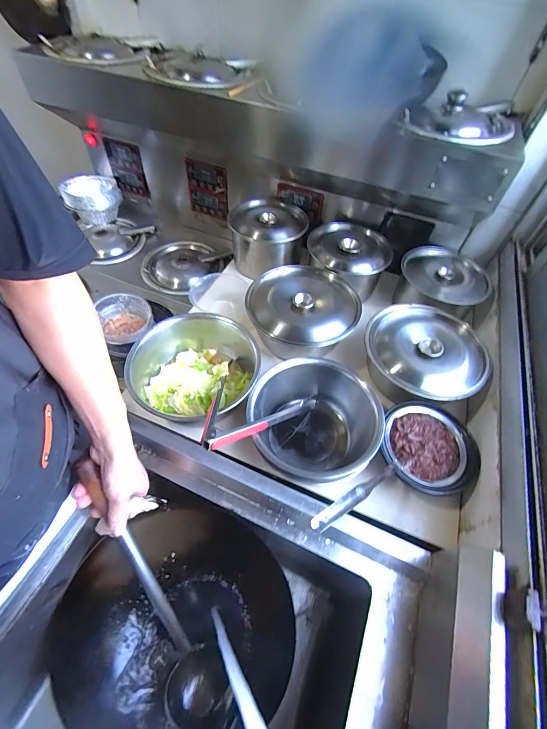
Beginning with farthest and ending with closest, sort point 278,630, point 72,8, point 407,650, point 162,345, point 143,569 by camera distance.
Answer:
point 72,8
point 162,345
point 278,630
point 143,569
point 407,650

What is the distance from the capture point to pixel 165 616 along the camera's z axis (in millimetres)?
556

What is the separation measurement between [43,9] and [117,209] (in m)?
0.621

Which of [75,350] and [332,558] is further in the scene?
[332,558]

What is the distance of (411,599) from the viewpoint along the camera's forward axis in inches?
19.85

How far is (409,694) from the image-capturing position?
443 mm

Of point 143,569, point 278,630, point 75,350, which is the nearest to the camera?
point 75,350

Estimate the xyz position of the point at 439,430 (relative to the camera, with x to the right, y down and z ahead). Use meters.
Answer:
(0.315, 0.125, 0.630)

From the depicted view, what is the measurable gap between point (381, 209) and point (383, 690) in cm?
93.7

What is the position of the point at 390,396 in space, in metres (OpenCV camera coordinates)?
(0.262, 0.072, 0.744)

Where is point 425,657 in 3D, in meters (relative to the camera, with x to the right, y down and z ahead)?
(0.209, 0.404, 0.459)

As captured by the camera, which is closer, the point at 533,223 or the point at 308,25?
the point at 308,25

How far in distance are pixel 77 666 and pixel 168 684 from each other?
0.527ft

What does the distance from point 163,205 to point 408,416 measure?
1146 mm

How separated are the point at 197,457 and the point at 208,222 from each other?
36.05 inches

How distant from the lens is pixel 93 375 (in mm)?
431

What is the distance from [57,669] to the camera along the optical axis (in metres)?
0.526

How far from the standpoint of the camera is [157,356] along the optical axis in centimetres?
78.3

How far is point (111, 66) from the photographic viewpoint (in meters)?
0.923

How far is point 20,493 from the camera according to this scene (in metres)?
0.326

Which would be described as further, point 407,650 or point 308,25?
point 308,25

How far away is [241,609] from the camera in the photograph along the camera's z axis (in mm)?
662

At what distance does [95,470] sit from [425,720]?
543mm
